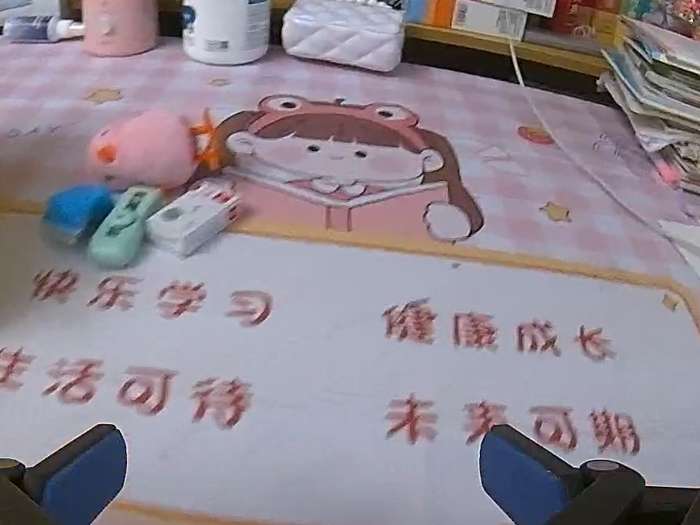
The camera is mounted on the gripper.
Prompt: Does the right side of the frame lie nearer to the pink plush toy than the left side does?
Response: no

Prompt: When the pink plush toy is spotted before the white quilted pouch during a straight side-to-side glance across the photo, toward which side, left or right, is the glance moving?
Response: right

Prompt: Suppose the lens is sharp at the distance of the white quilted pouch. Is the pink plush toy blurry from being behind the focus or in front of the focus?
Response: in front of the focus

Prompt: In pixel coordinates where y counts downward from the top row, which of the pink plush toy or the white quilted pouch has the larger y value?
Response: the pink plush toy

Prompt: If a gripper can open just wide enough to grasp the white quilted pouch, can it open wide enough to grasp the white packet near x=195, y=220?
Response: yes

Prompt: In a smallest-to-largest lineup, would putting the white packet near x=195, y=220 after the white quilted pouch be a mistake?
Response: yes

